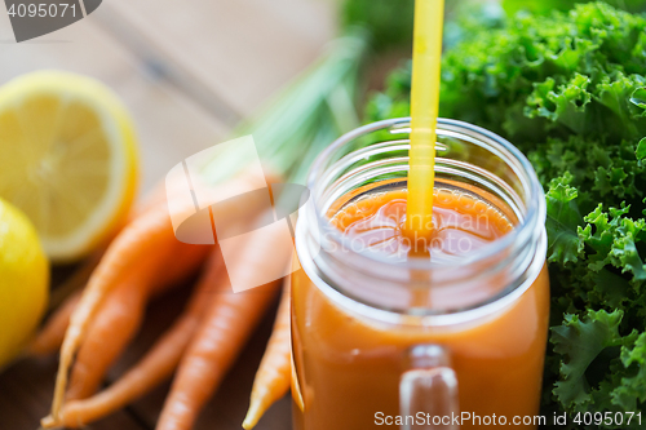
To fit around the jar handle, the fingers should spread 0.015 metres.
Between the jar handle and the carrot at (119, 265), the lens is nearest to the jar handle.
